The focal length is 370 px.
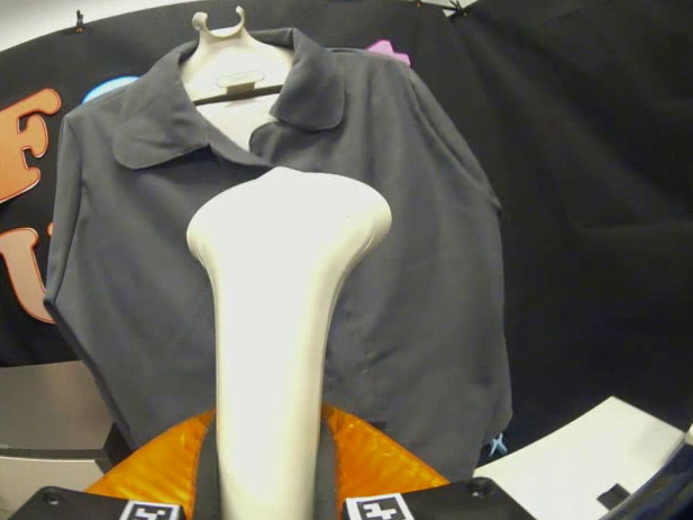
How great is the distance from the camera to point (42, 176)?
2.338ft

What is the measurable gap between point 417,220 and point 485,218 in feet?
0.23

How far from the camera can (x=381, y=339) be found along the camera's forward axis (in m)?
0.34

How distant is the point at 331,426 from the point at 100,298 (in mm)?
260

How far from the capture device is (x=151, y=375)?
0.28m

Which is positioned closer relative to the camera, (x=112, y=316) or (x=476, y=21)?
(x=112, y=316)

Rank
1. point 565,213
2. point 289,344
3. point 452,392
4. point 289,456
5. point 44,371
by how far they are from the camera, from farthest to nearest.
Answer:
1. point 565,213
2. point 44,371
3. point 452,392
4. point 289,344
5. point 289,456

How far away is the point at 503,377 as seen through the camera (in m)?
0.38

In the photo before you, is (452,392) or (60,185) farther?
(452,392)

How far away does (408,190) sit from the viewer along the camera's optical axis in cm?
35.7

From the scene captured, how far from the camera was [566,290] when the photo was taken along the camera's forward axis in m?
1.06

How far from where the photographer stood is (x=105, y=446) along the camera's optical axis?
0.26 meters

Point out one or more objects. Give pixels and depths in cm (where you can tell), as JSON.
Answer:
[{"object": "dark grey collared shirt", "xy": [413, 288], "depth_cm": 35.5}, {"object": "pale hanger", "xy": [236, 69]}, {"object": "white table", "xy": [582, 473]}, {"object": "white garment steamer", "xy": [273, 344], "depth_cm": 11.4}]

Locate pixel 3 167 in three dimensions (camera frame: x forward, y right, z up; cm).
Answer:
(65.7, -92.7, 30.6)

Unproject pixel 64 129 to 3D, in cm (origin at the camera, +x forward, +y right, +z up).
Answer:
(27.8, -28.6, 16.2)

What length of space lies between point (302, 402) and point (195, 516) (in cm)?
5.4

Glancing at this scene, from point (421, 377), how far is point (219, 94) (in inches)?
15.14

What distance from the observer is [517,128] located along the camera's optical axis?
1.08 metres
